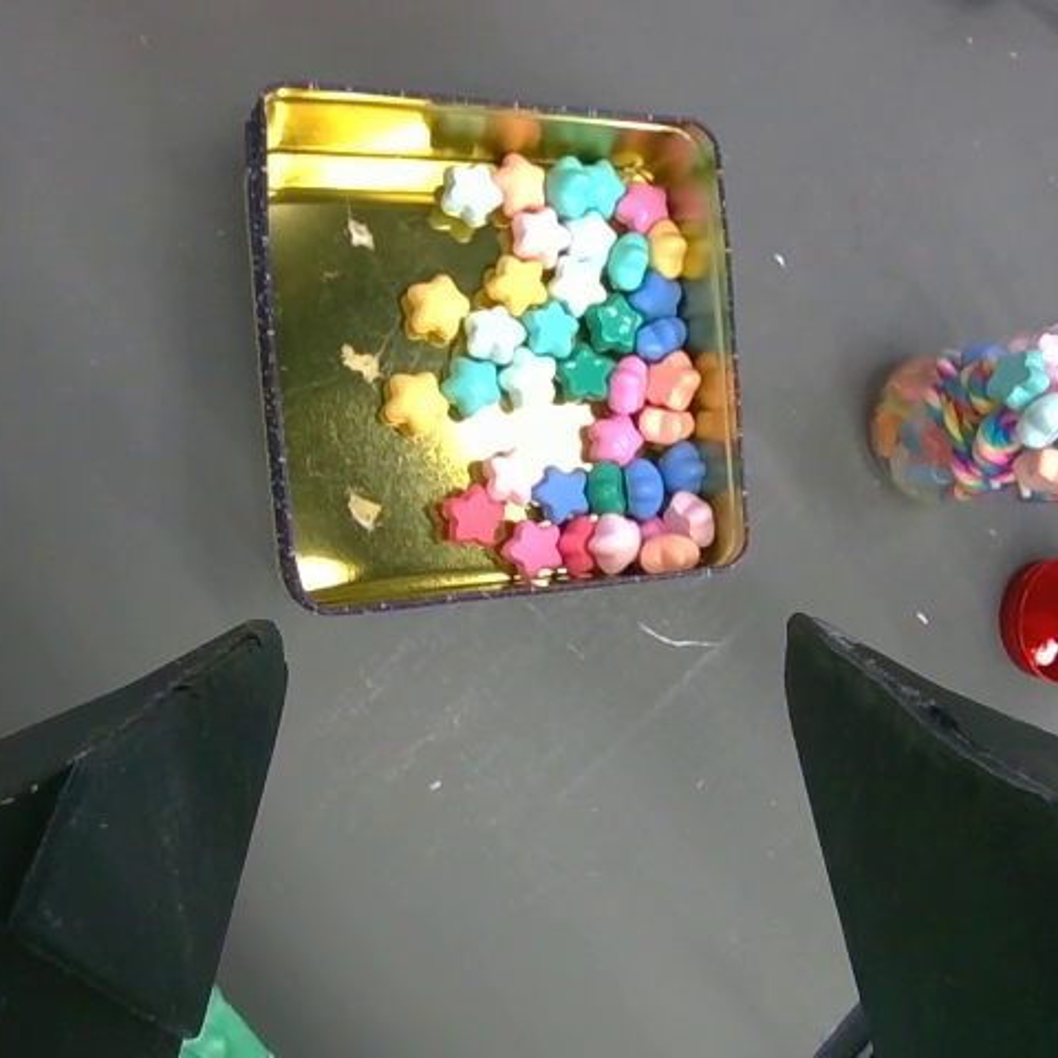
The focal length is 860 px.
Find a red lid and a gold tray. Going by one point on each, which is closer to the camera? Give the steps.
Red lid: pixel (1054, 616), depth: about 44.2 cm
Gold tray: pixel (349, 164), depth: about 32.3 cm
Comparison: 32.3 < 44.2
Closer to the camera: gold tray
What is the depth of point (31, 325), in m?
0.295
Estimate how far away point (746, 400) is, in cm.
38.9
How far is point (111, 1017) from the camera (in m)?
0.091
